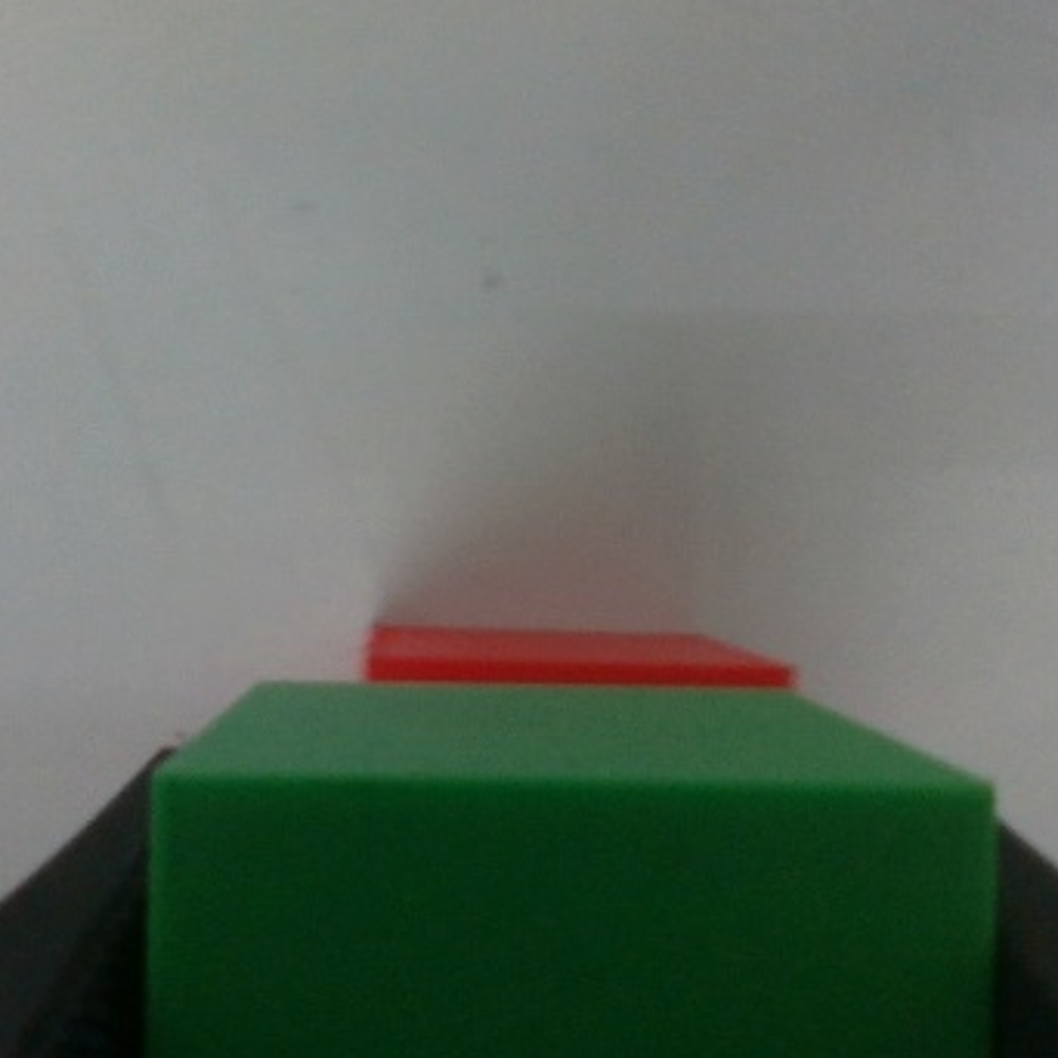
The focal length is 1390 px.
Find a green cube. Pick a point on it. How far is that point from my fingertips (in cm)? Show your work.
Where the fingertips would meet: at (514, 885), depth ~ 11.9 cm
Green cube: at (487, 870), depth ~ 8.5 cm
Forward = object depth - fingertip depth = 8.5 - 11.9 = -3.4 cm
Right of the fingertips ~ -0.4 cm
Down from the fingertips ~ -1.0 cm
Straight-line distance = sqrt(forward**2 + right**2 + down**2) = sqrt((-3.4)**2 + (-0.4)**2 + (-1.0)**2) = 3.6 cm
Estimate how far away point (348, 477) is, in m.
0.204
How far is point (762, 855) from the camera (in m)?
0.086
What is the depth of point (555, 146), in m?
0.208
